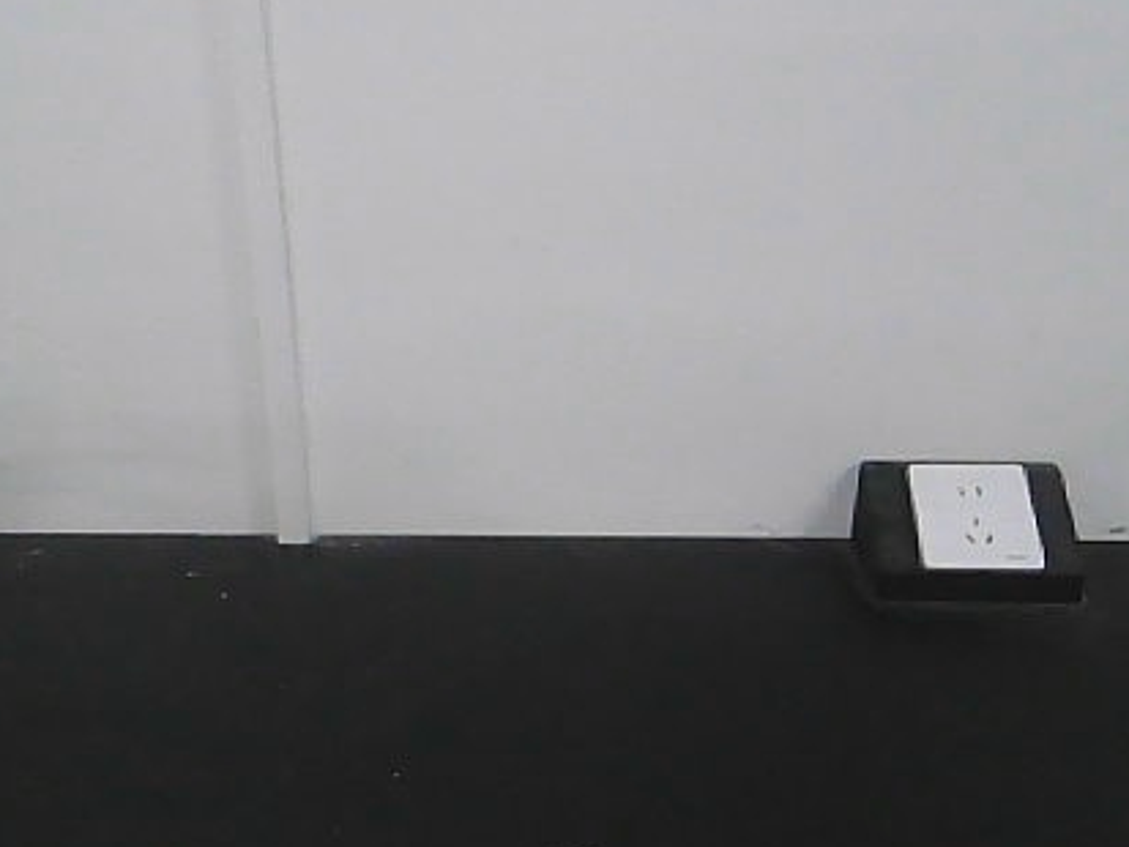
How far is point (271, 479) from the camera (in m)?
1.033
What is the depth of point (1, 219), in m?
0.965
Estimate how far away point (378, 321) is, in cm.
98.4
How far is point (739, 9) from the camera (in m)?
0.887
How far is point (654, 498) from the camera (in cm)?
103.7
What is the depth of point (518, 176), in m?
0.938
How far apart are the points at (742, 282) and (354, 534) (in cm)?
35.5
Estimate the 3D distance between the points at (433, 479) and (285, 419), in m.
0.123
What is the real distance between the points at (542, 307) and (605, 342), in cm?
5.4
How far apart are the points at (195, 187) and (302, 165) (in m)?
0.079
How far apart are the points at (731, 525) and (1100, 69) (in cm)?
41.3
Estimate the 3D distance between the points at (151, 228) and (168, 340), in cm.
8.4
